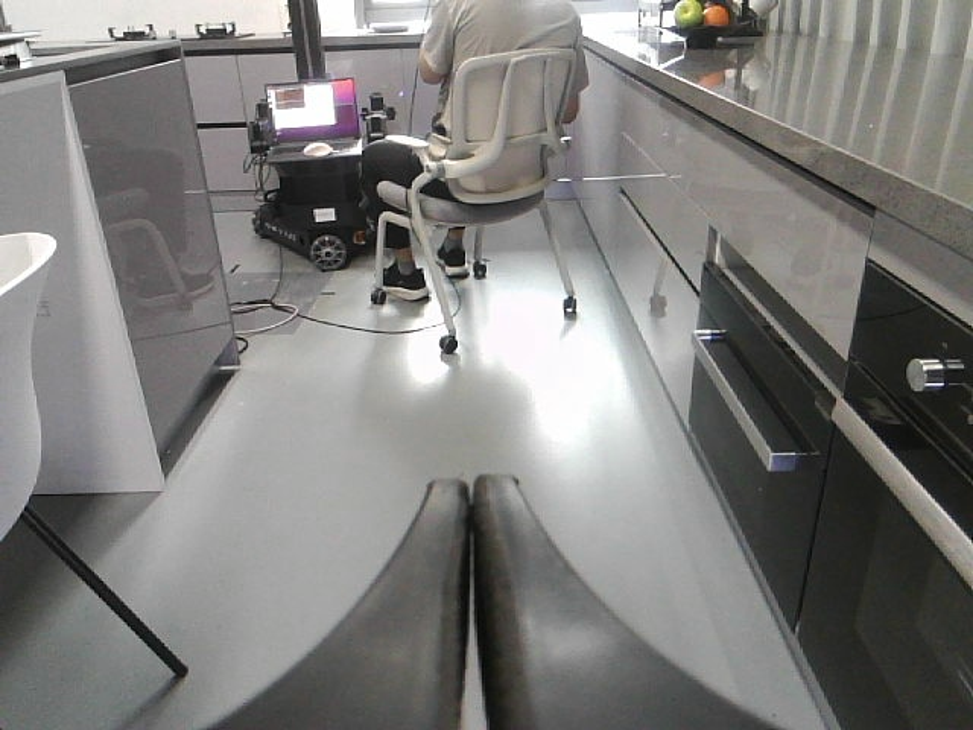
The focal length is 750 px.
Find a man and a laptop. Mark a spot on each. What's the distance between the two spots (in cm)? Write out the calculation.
Man: pixel (467, 29), depth ≈ 206.1 cm
Laptop: pixel (309, 110), depth ≈ 305.4 cm
Difference across the image ≈ 64.6 cm
Depth difference = 305.4 − 206.1 = 99.3 cm
Distance = √(difference across the image² + depth difference²) = √(64.6² + 99.3²) = 118.5 cm
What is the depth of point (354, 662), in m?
0.069
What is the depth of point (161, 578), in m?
1.470
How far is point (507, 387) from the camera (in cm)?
211.1
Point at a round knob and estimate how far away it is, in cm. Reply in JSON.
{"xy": [928, 373], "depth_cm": 72.3}
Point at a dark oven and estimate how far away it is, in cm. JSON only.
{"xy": [887, 615], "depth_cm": 86.1}
